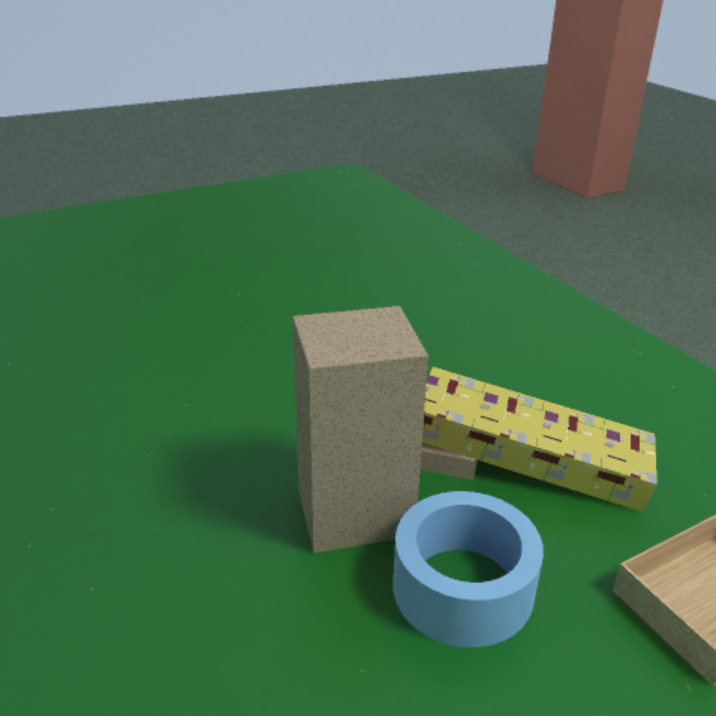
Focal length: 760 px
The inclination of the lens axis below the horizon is 32 degrees.
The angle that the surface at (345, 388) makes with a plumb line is 0 degrees.
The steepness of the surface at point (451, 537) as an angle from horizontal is 90 degrees.
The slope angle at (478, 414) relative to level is 8 degrees.
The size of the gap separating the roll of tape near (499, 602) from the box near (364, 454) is 9 millimeters.
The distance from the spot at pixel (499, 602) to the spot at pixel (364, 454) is 139 millimeters.
